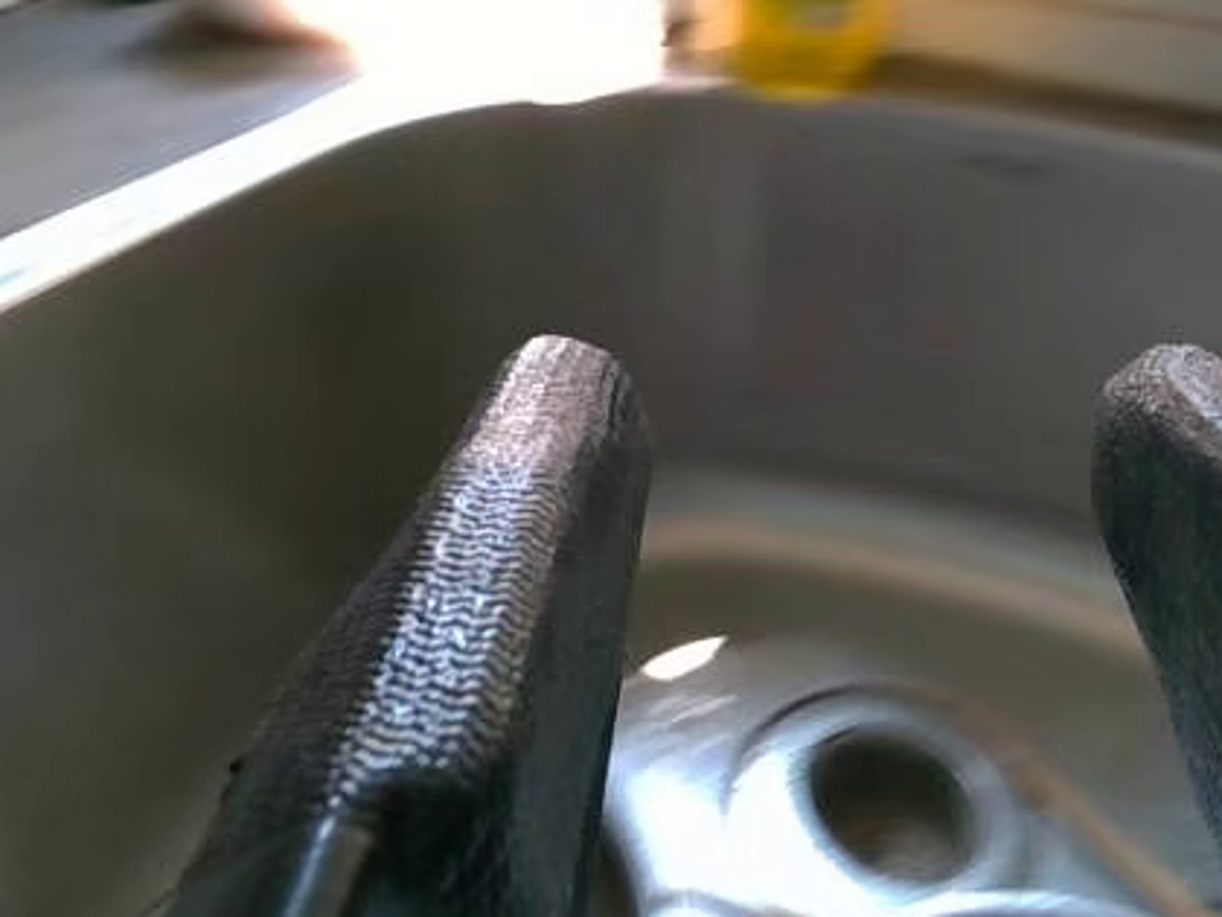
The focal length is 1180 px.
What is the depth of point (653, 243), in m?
0.465
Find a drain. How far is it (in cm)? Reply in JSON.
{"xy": [891, 804], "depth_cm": 41.9}
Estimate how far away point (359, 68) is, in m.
0.438
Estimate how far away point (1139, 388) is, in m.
0.096
